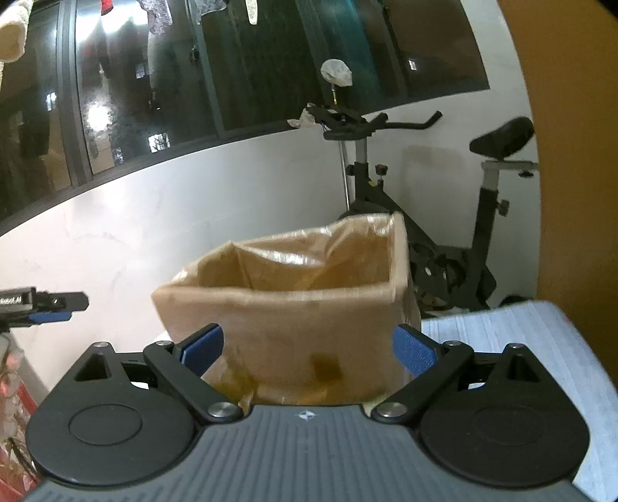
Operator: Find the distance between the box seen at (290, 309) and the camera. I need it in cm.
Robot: 24 cm
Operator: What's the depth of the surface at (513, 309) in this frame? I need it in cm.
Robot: 43 cm
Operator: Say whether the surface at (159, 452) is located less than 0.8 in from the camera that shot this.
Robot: nope
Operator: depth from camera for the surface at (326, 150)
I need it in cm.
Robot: 150 cm
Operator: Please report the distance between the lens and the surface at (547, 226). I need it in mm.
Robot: 394 mm
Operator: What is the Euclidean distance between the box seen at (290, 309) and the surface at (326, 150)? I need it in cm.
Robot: 141 cm
